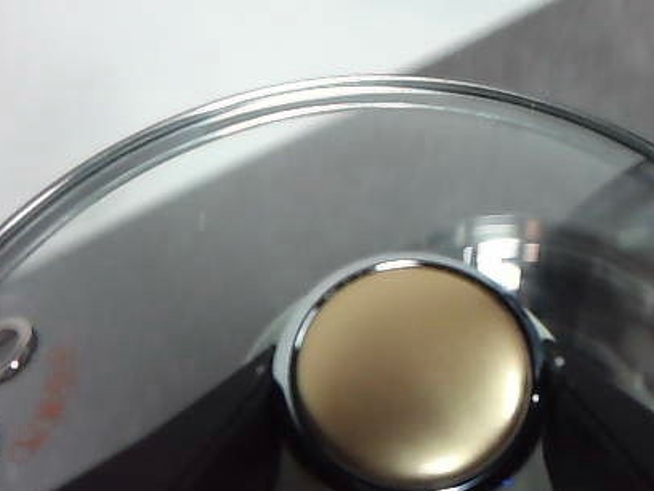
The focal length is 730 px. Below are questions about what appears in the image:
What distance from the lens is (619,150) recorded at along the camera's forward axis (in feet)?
0.699

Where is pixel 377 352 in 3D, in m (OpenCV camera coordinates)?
(0.008, 0.016, 0.113)

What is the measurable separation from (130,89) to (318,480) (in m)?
0.594

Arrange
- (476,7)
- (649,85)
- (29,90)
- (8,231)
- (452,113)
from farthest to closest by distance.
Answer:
(476,7) → (649,85) → (29,90) → (452,113) → (8,231)

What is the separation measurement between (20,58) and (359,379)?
552 mm

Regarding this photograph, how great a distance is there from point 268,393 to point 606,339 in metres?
0.114

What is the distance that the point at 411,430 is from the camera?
0.343 feet

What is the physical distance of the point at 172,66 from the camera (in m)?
0.662

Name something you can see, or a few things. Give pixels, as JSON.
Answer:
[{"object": "lid", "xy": [209, 236]}]

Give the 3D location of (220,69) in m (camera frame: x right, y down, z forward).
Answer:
(-0.099, -0.165, 0.693)

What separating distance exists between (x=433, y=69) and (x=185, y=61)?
0.303m

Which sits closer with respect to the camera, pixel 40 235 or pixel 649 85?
pixel 40 235

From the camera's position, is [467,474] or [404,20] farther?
[404,20]

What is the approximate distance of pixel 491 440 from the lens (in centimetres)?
10.3

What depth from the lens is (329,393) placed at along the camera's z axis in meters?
0.109

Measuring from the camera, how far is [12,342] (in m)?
0.247

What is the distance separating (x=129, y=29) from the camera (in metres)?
0.616

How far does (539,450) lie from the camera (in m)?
0.119
